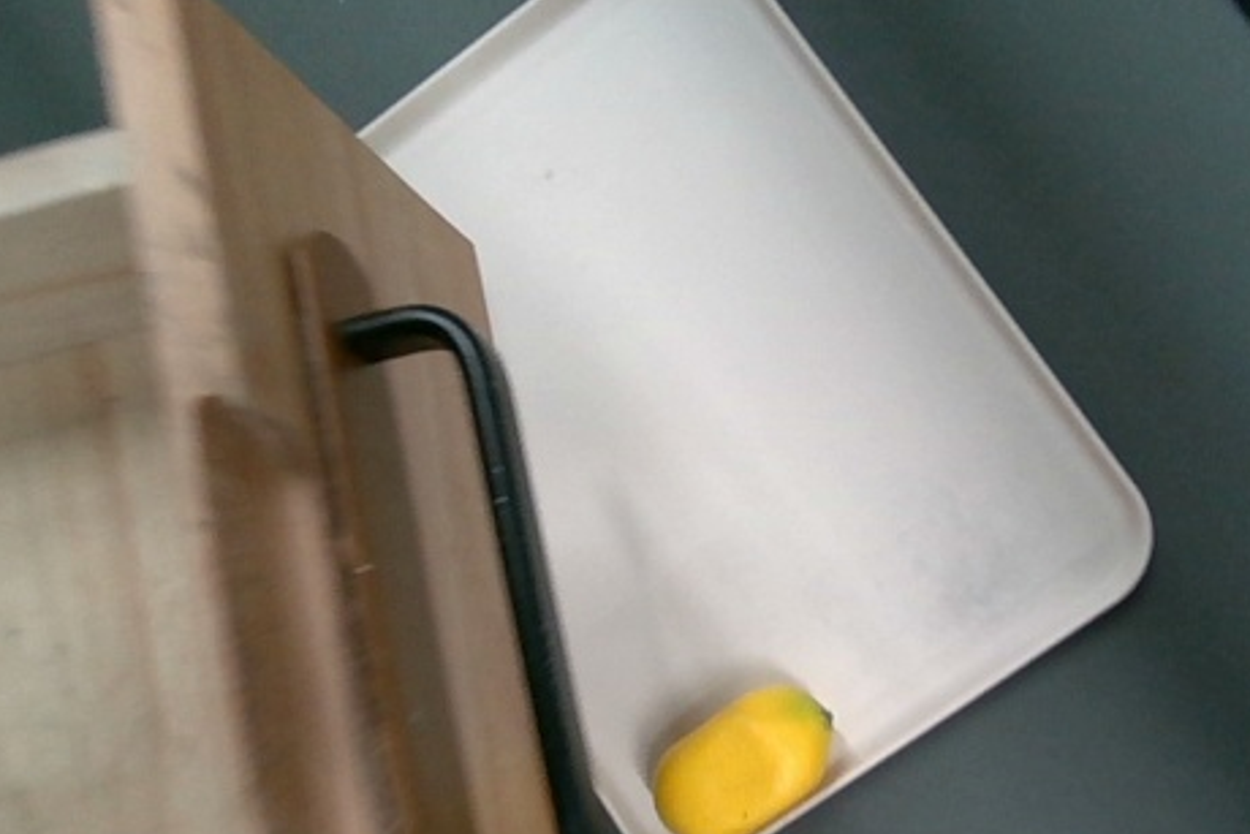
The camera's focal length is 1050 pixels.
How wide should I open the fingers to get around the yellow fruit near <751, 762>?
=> 5.0 cm
